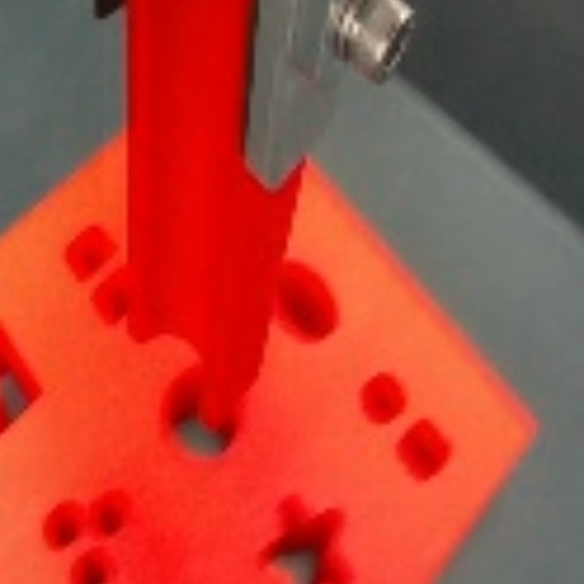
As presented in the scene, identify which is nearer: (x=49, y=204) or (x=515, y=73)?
(x=49, y=204)

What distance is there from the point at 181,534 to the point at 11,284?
12.6 centimetres

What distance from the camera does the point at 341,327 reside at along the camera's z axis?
382 millimetres

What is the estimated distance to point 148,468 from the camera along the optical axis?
33.9 centimetres

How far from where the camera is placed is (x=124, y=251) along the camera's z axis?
37.3 centimetres

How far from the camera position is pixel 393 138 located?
496mm

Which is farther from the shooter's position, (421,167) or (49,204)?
(421,167)

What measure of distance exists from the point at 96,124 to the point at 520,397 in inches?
11.06

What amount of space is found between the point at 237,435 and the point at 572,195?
0.254 metres

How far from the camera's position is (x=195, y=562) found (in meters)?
0.329

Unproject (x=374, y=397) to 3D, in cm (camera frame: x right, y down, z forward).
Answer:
(4.0, 3.9, 38.8)

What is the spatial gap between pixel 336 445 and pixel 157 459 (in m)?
0.084

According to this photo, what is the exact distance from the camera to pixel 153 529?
1.082 ft

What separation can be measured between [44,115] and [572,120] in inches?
12.72

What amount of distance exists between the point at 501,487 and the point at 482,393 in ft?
0.195

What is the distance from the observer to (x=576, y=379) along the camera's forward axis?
454mm

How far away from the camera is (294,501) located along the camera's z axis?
13.78 inches

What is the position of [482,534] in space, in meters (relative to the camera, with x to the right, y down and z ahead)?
(0.096, 0.093, 0.411)

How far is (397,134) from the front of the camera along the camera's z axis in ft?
1.634

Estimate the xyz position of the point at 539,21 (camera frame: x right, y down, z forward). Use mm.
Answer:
(140, -118, 440)
